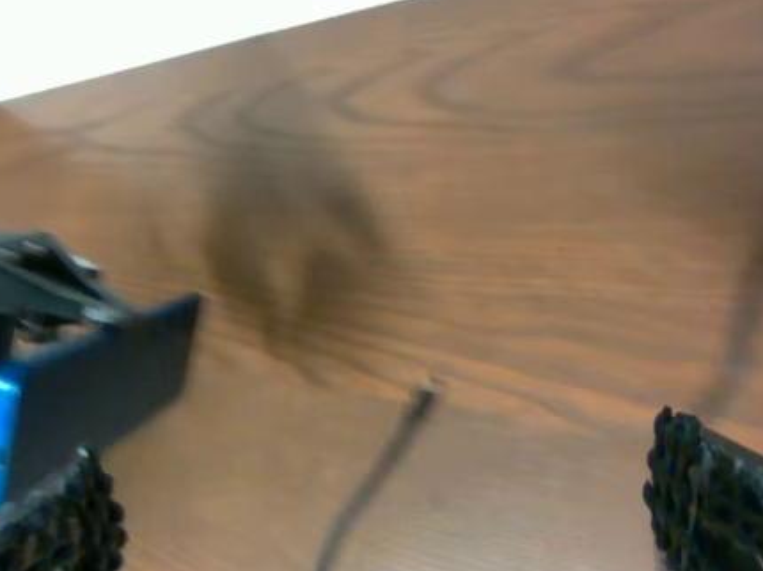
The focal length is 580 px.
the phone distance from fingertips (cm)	21.2
